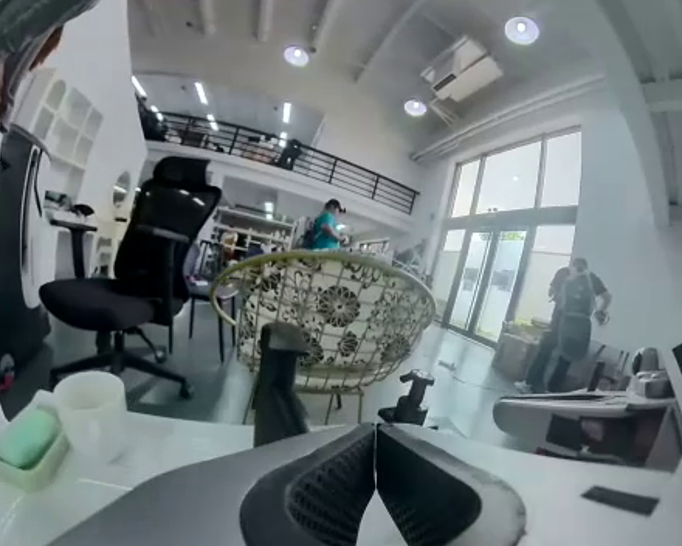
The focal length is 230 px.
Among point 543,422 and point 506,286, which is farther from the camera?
point 506,286

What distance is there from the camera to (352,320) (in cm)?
40.4

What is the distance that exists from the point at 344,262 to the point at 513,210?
481.5 cm

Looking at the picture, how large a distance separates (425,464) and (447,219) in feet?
19.740

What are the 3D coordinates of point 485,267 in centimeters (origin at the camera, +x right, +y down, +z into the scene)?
(284.4, -18.2, 411.1)

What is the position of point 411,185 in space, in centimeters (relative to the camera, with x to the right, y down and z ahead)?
(181.1, -237.5, 596.1)

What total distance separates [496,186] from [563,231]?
1844 millimetres

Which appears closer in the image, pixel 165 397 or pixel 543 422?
pixel 543 422

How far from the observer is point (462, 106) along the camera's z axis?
14.582 ft

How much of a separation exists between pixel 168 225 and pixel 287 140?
5097mm

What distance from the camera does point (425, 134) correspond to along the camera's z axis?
565.9 cm

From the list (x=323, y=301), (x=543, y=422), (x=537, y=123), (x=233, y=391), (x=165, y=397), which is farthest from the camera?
(x=537, y=123)

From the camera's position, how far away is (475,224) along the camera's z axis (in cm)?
455.3

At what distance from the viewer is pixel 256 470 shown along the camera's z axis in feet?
0.188

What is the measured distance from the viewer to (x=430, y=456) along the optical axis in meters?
0.061

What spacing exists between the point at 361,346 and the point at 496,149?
577.7 centimetres

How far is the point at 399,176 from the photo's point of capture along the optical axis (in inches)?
230.07

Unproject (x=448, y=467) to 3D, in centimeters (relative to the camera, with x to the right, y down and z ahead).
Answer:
(3.3, 6.1, 5.3)

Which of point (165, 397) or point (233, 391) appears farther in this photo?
point (233, 391)

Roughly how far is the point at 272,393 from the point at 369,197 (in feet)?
19.594

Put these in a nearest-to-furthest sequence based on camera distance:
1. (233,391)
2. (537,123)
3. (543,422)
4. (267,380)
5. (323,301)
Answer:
(543,422) < (267,380) < (323,301) < (233,391) < (537,123)

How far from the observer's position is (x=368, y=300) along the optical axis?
1.284 feet

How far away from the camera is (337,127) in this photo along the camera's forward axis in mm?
5241
